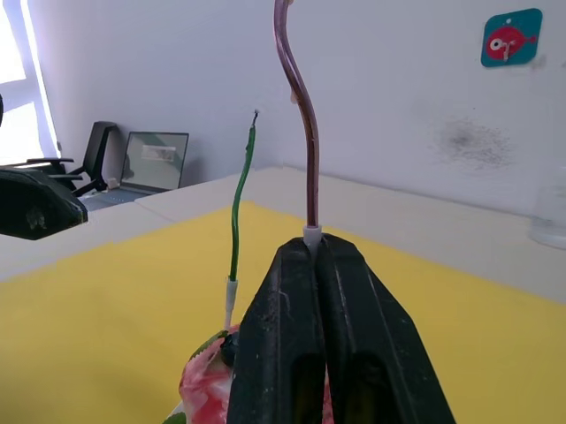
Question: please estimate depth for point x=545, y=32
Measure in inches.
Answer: That's 19.1 inches.

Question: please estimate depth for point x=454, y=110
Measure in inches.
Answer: That's 23.4 inches.

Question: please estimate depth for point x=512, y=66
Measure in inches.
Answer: That's 20.5 inches.

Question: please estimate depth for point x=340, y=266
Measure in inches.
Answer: That's 3.0 inches.

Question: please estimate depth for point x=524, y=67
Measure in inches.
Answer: That's 20.1 inches.

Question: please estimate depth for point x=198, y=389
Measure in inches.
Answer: That's 5.6 inches.

